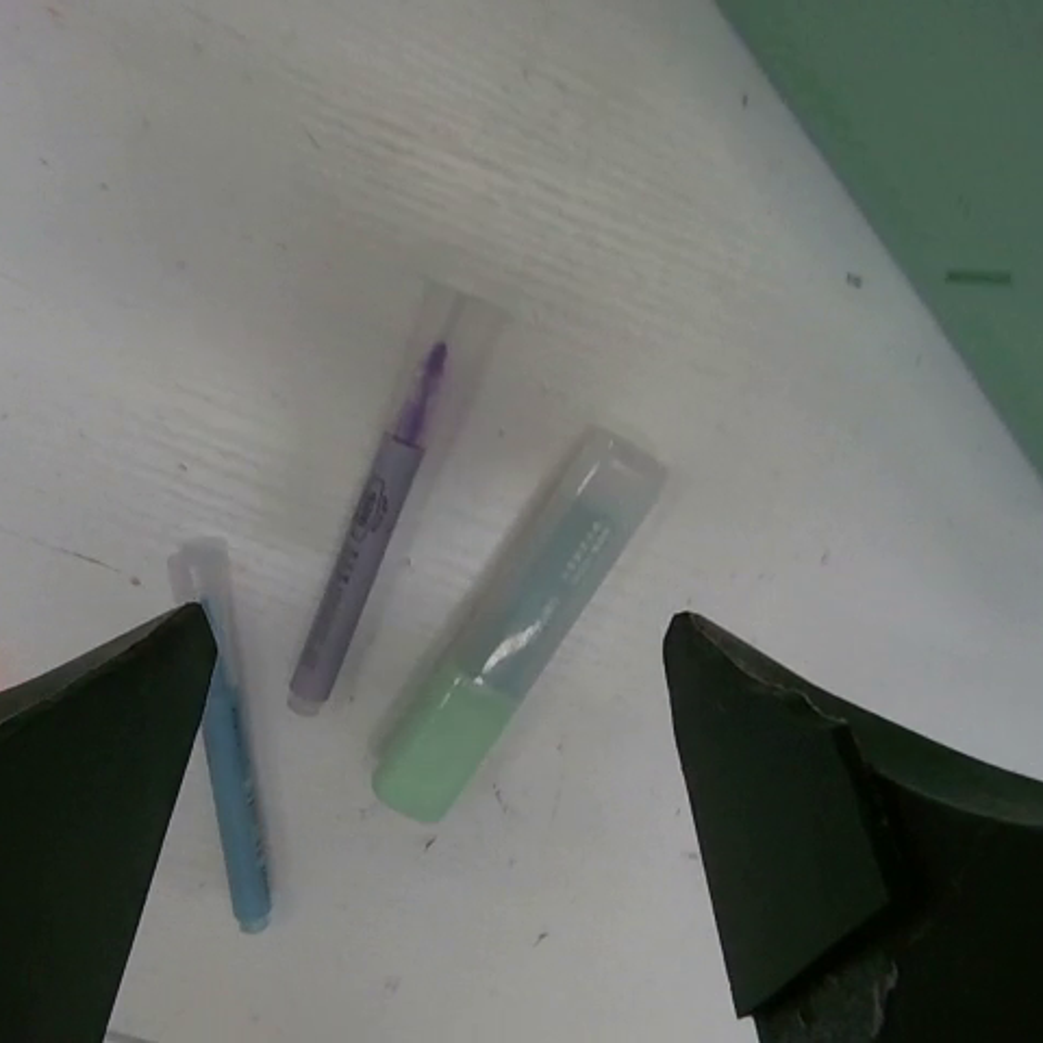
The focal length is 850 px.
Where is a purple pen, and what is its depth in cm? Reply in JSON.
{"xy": [400, 446], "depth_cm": 21.4}
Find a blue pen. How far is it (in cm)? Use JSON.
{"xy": [198, 570], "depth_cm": 22.5}
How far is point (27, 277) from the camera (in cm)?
20.0
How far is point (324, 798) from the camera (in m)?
0.250
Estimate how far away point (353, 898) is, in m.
0.261
